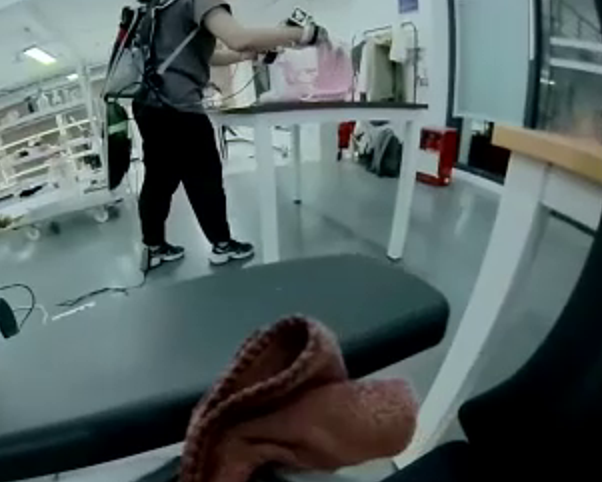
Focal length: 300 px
Find how much deeper the point at [425, 307] is than the red cloth at [261, 453] in this image. [centimetres] Answer in a sentence.
Answer:
Compared with the red cloth at [261, 453], the point at [425, 307] is farther from the lens by 6.3 centimeters.
I'm trying to figure out how much farther back the point at [345, 113] is than the point at [419, 289]. Any idea? [centimetres] Answer in a sentence.
Answer:
How much farther the point at [345, 113] is than the point at [419, 289] from the camera: 96.6 centimeters.
Say whether the chair armrest at [171, 347] is located less than 20 centimeters from the camera that shot this.
Answer:
Yes.
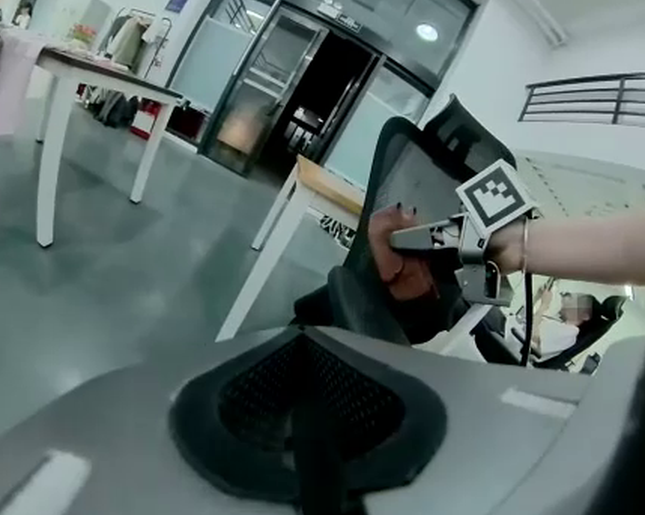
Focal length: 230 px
Find how much deeper the point at [507, 292] is than the point at [337, 377] in this image. [centimetres] Answer in a sentence.
Answer:
Compared with the point at [337, 377], the point at [507, 292] is farther from the lens by 15.1 centimeters.
I'm trying to figure out how much farther back the point at [504, 126] is than the reddish cloth at [402, 263]. Any idea? [centimetres] Answer in a sentence.
Answer:
How much farther the point at [504, 126] is than the reddish cloth at [402, 263] from the camera: 223.1 centimeters.
Say whether the office chair at [411, 162] is located less than 66 centimeters from the camera that shot this.
Answer:
Yes.
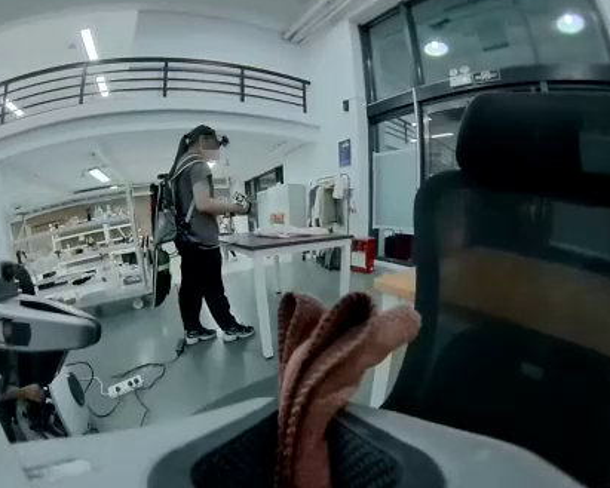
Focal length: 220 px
Find how much deeper the point at [361, 244] is than the reddish cloth at [310, 395] in this image. [centimetres] Answer in a sentence.
Answer:
Compared with the reddish cloth at [310, 395], the point at [361, 244] is farther from the lens by 322.6 centimeters.
I'm trying to figure out how much farther back the point at [444, 140] is than the point at [150, 377]. Any idea? [centimetres] Answer in a sentence.
Answer:
How much farther the point at [444, 140] is than the point at [150, 377] from the camera: 159.3 centimeters.
Say whether the point at [189, 381] is located less than 220 centimeters from the camera that shot this.
Answer:
Yes.
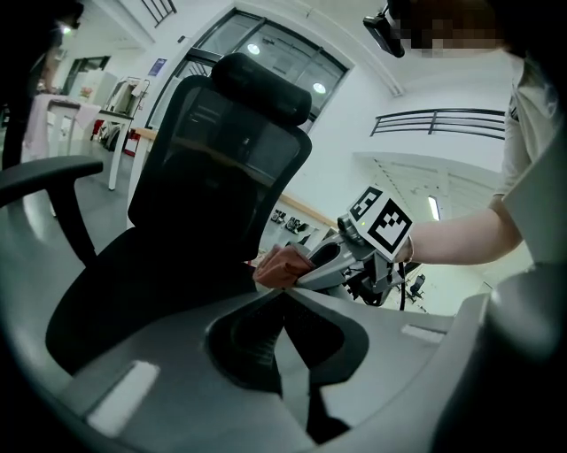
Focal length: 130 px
Find how much deeper the point at [329, 212] is than the cloth at [282, 264] in this image. [centimetres] Answer in a sentence.
Answer:
Compared with the cloth at [282, 264], the point at [329, 212] is farther from the lens by 310.0 centimeters.
I'm trying to figure out how much farther back the point at [314, 119] is than the point at [329, 274]. Any idea? [centimetres] Answer in a sentence.
Answer:
How much farther the point at [314, 119] is than the point at [329, 274] from the camera: 240.9 centimeters.
Say whether the point at [262, 131] is located less than 50 centimeters from the camera that shot this.
Answer:
Yes.
